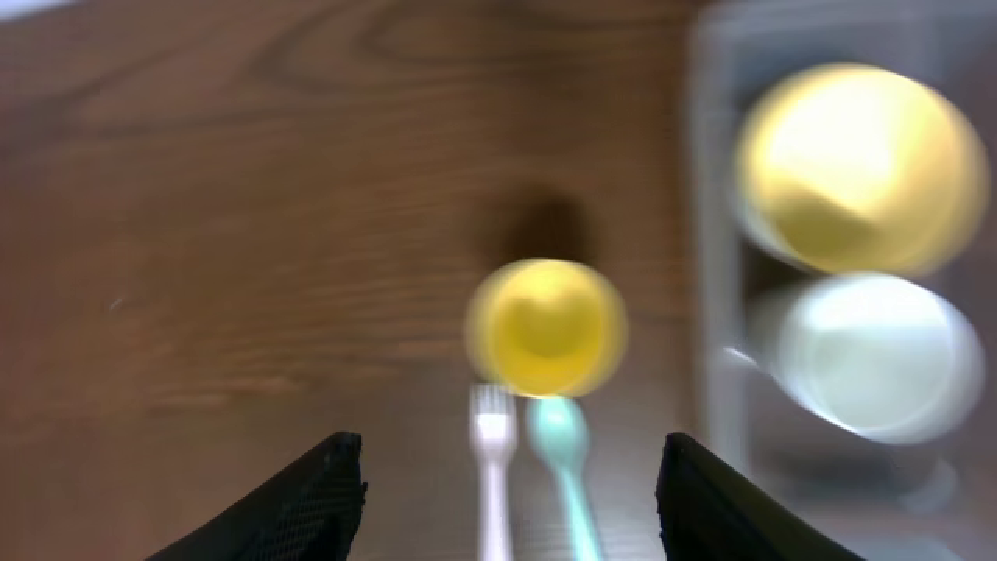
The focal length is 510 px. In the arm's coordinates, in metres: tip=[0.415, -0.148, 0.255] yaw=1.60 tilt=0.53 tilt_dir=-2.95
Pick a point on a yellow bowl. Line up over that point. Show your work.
Yellow bowl: at (546, 332)
Spot straight below the gripper: (531, 364)
Gap right in the picture: about 0.008 m
Gap up in the picture: about 0.018 m
Picture right, in the arm's axes = (cos(yaw), sin(yaw)) = (cos(1.60), sin(1.60)) = (-0.029, 1.000)
Picture up, in the arm's axes = (-sin(yaw), cos(yaw)) = (-1.000, -0.029)
Move = gap right * picture right + gap up * picture up = 0.008 * (-0.029, 1.000) + 0.018 * (-1.000, -0.029) = (-0.018, 0.007) m
Goal = tip + move = (0.415, -0.148) + (-0.018, 0.007) = (0.397, -0.141) m
Length of the move = sqrt((-0.018)^2 + 0.007^2) = 0.019 m
Lined up before the move (within 0.02 m)? 0.019 < 0.02, so yes
